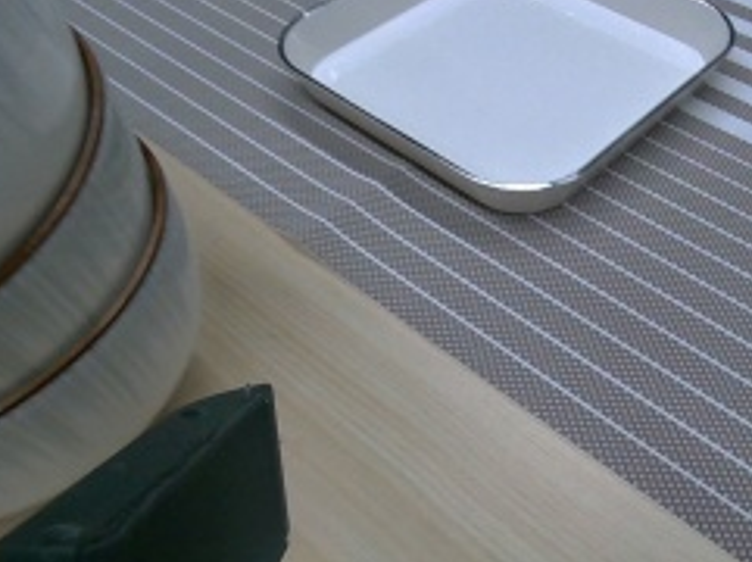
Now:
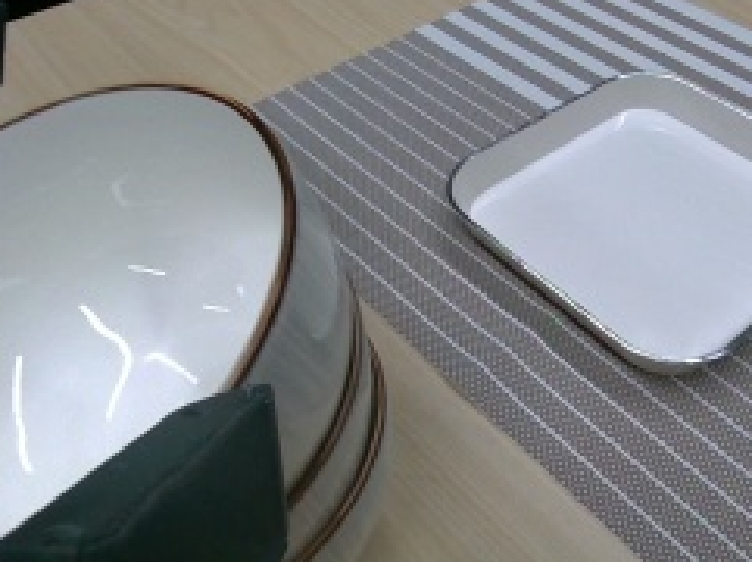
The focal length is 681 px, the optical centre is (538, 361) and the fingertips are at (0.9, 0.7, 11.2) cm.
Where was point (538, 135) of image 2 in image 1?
out of view
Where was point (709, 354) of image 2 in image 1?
[560, 179]
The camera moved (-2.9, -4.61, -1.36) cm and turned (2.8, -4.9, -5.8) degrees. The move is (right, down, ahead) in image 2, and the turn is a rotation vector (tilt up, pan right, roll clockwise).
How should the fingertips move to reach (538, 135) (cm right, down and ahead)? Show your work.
Match in image 1: out of view, so can't triangulate
Depth by eye ~ 33.3 cm
Right of the camera = (x - centre x) * depth / focal length = (538 - 538) * 33.3 / 681 = 0.0 cm
Down from the camera = (y - centre y) * depth / focal length = (135 - 361) * 33.3 / 681 = -11.1 cm
From the fingertips = (right, down, depth) - fingertips = (0.0, -11.1, 33.3) - (0.9, 0.7, 11.2) = (-0.9, -11.8, 22.1) cm
Would closing now pinch that exact spot? no
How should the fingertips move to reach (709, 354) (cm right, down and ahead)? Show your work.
Match in image 1: (560, 179)
Lens distortion: small
With the camera's turn undone = (560, 179) rotated by (-2.8, 4.9, 5.8) degrees = (635, 219)
Disparity in y = 219 - 354 = -135 px
Pixels from centre = 219 - 361 = -142 px
Depth = (focal length * move down - pixels from centre * move ahead) / disparity = (681 * (-4.61) - (-142) * (-1.36)) / (-135) = (-3139.41 - 193.12) / (-135) = -3332.53 / (-135) = 24.7 cm
Right of the camera = (x - centre x) * depth / focal length = (709 - 538) * 24.7 / 681 = 6.2 cm
Down from the camera = (y - centre y) * depth / focal length = (354 - 361) * 24.7 / 681 = -0.3 cm
From the fingertips = (right, down, depth) - fingertips = (6.2, -0.3, 24.7) - (0.9, 0.7, 11.2) = (5.3, -1.0, 13.5) cm
Would closing now pinch that exact spot? no
